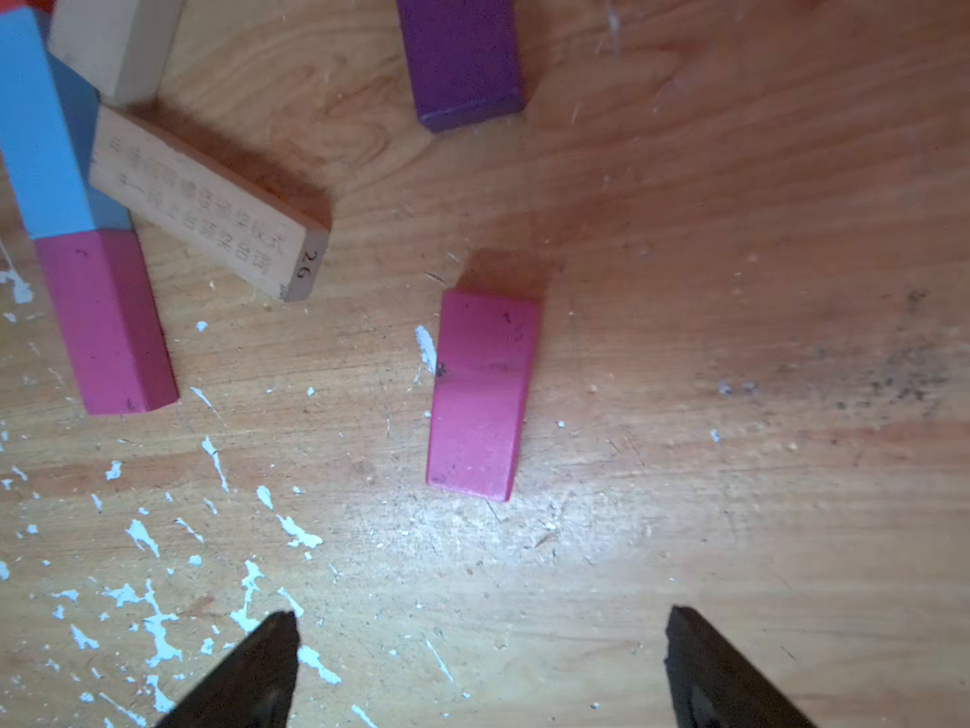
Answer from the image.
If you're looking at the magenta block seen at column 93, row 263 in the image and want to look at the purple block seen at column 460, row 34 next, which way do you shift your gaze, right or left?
right
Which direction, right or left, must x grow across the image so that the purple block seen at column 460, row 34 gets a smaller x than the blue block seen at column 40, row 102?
left
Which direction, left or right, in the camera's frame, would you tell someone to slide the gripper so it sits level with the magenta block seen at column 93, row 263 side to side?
left
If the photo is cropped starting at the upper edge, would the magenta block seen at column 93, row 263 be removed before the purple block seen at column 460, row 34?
no
